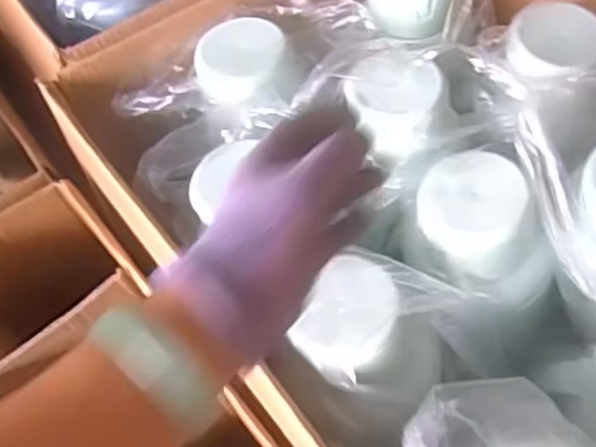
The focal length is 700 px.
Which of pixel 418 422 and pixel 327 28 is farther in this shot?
pixel 327 28

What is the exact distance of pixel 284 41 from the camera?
71.2 centimetres

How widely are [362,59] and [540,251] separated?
245 mm

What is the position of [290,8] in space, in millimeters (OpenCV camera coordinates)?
(-6, -228, 753)

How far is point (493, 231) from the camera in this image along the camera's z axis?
556mm

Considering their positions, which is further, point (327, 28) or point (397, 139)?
point (327, 28)

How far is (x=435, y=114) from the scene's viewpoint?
642mm

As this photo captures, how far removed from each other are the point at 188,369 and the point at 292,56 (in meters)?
0.466

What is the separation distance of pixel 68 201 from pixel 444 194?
382 millimetres

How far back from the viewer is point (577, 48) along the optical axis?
2.147 ft

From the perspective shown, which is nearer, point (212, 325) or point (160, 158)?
point (212, 325)

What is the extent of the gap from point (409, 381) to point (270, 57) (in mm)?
339

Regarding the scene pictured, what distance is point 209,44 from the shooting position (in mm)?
711

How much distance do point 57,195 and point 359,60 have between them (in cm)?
32.7

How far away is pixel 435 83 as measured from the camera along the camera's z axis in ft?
2.126

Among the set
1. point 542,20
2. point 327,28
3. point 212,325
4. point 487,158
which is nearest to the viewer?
point 212,325

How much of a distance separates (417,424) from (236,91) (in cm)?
36.2

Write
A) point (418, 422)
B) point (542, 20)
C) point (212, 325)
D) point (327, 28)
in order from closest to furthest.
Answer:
point (212, 325) < point (418, 422) < point (542, 20) < point (327, 28)

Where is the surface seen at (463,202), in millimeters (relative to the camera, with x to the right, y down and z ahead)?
(137, -17, 568)

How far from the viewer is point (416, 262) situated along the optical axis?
2.111ft

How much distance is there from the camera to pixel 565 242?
56.2 cm

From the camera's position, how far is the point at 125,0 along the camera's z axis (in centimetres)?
77.2

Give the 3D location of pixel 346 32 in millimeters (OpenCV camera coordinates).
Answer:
(53, -200, 740)
